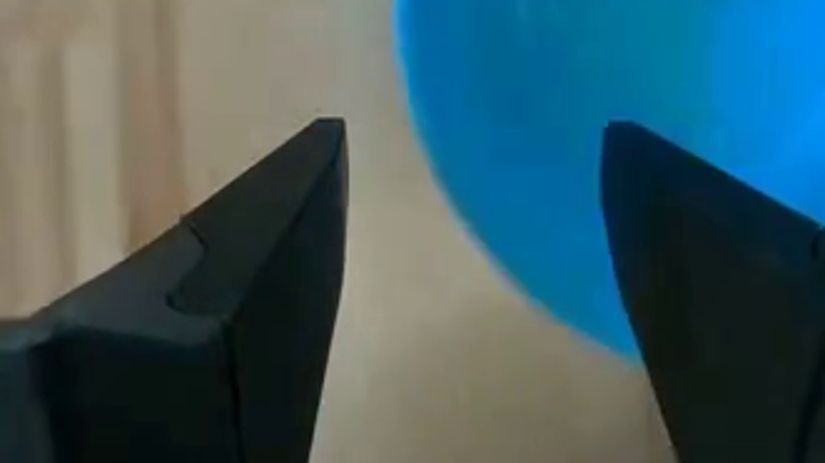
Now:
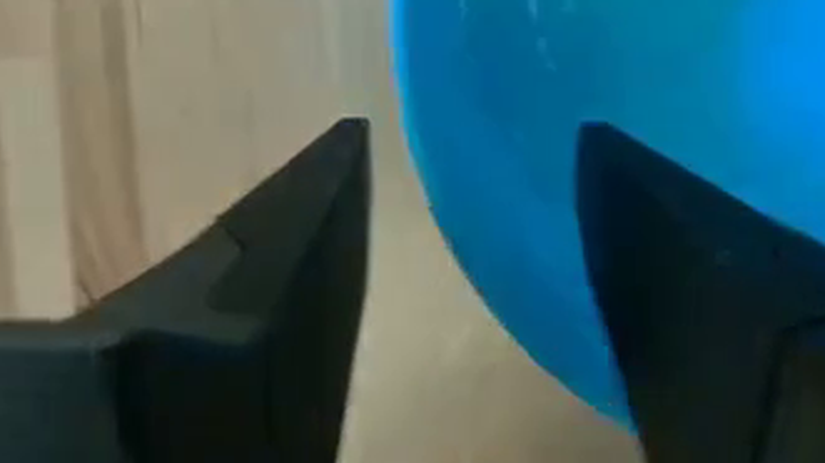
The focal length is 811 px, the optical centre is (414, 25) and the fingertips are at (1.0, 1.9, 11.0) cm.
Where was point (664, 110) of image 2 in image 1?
[642, 98]
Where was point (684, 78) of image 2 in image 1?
[660, 71]
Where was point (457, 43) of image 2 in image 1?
[455, 36]
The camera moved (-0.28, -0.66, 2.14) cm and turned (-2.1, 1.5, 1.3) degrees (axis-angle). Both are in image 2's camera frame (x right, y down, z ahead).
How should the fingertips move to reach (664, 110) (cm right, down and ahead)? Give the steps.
In image 1: (642, 98)
Lens distortion: small
Corrected for the turn = (642, 98) rotated by (2.1, -1.5, -1.3) degrees = (620, 63)
Shift in y = 63 - 110 = -47 px
Pixels from centre = 63 - 25 = 38 px
Depth = (focal length × move down - pixels from centre × move ahead) / shift = (811 × (-0.66) - 38 × 2.14) / (-47) = (-535.26 - 81.32) / (-47) = -616.58 / (-47) = 13.1 cm
Right of the camera = (x - centre x) × depth / focal length = (664 - 414) × 13.1 / 811 = 4.0 cm
Down from the camera = (y - centre y) × depth / focal length = (110 - 25) × 13.1 / 811 = 1.4 cm
From the fingertips = (right, down, depth) - fingertips = (4.0, 1.4, 13.1) - (1.0, 1.9, 11.0) = (3.0, -0.5, 2.1) cm
Between the fingers? no
